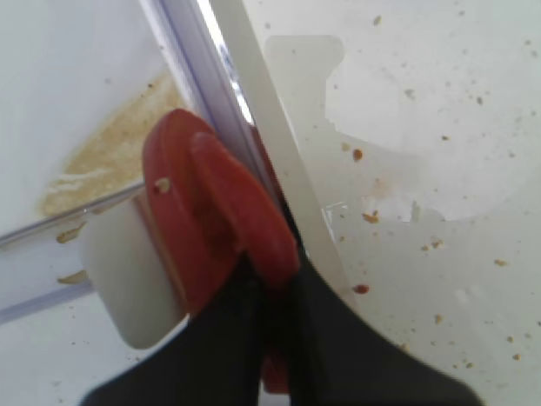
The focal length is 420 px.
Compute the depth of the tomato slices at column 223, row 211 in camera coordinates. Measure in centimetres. 11.1 cm.
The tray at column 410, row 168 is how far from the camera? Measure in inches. 6.1 in, roughly.
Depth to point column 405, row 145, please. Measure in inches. It's roughly 6.0 in from the lens.
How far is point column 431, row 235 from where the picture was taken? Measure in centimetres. 16.3 cm from the camera.
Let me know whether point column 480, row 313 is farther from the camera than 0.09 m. yep
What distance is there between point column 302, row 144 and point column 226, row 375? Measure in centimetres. Close to 10.5 cm.
